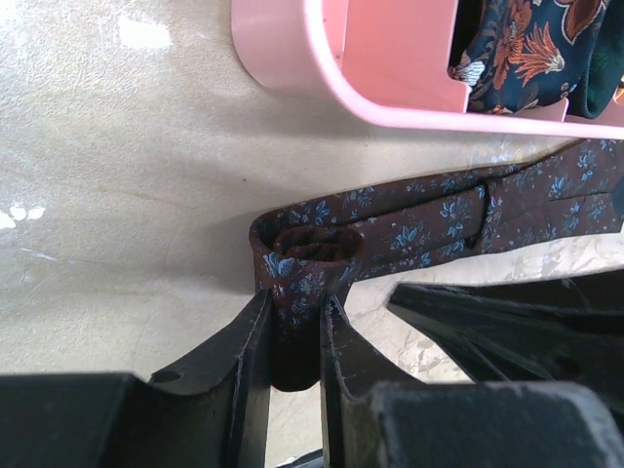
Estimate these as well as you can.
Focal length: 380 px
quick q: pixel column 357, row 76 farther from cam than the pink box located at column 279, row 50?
Yes.
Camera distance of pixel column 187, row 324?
Estimated at 18.5 centimeters.
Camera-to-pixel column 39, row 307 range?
Pixel column 39, row 307 sits about 15.0 centimeters away.
